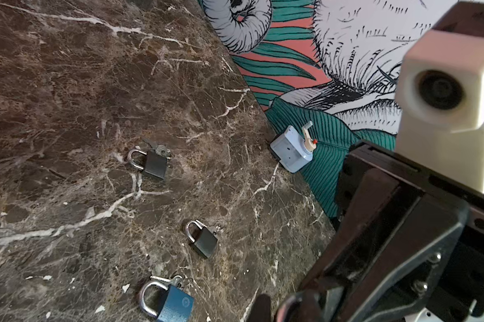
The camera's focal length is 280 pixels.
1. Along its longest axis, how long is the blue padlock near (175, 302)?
61 millimetres
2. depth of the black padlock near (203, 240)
380 millimetres
